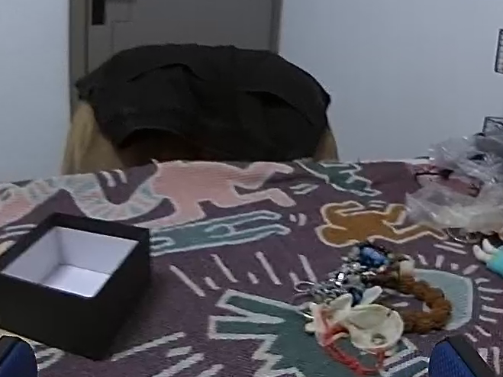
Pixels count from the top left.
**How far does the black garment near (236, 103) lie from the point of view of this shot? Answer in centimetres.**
87.9

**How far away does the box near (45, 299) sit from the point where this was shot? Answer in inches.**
12.9

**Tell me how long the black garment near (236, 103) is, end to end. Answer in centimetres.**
48.4

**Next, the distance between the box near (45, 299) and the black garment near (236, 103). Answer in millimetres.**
627

